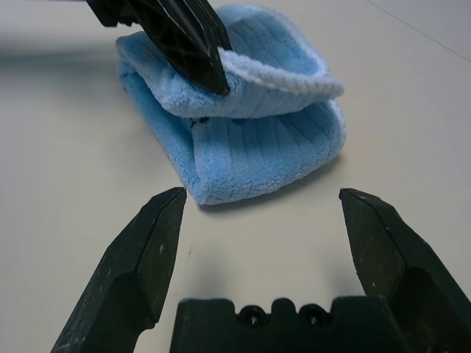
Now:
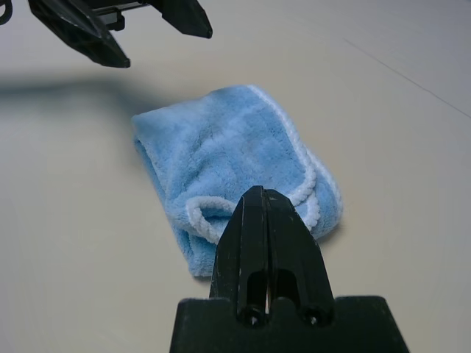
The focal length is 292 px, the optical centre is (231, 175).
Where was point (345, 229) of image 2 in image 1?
[345, 159]
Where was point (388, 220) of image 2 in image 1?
[386, 151]
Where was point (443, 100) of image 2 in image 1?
[435, 39]
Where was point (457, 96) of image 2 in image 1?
[449, 35]
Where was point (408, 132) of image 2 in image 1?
[402, 70]
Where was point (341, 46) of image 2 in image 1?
out of view
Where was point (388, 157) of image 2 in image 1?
[384, 93]
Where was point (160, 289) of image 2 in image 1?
hidden
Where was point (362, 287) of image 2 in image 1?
hidden
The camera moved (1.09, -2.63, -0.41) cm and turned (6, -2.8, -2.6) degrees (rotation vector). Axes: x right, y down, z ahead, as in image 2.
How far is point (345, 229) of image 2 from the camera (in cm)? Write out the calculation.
Match in image 1: (345, 159)
Lens distortion: small
With the camera's turn undone = (345, 159) rotated by (-6, 2.8, 2.6) degrees = (362, 195)
Parallax in y = 195 - 229 = -34 px
Pixels from centre = 195 - 175 = 20 px
Depth = (focal length * move down - pixels from centre * move ahead) / parallax = (292 * (-2.63) - 20 * (-0.41)) / (-34) = (-767.96 - (-8.2)) / (-34) = -759.76 / (-34) = 22.3 cm
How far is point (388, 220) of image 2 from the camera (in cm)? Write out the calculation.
Match in image 1: (386, 151)
Lens distortion: small
With the camera's turn undone = (386, 151) rotated by (-6, 2.8, 2.6) degrees = (405, 189)
Parallax in y = 189 - 220 = -31 px
Pixels from centre = 189 - 175 = 14 px
Depth = (focal length * move down - pixels from centre * move ahead) / parallax = (292 * (-2.63) - 14 * (-0.41)) / (-31) = (-767.96 - (-5.74)) / (-31) = -762.22 / (-31) = 24.6 cm
